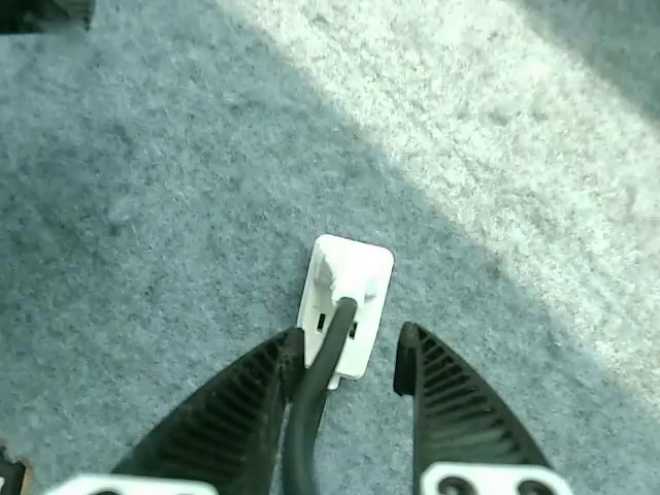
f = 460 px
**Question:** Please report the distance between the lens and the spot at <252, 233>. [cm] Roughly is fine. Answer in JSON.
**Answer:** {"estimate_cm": 19}

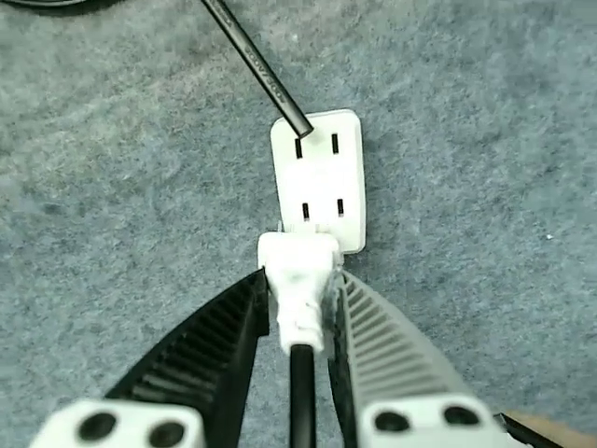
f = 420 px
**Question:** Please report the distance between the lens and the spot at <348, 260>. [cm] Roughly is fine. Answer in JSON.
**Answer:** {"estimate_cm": 18}

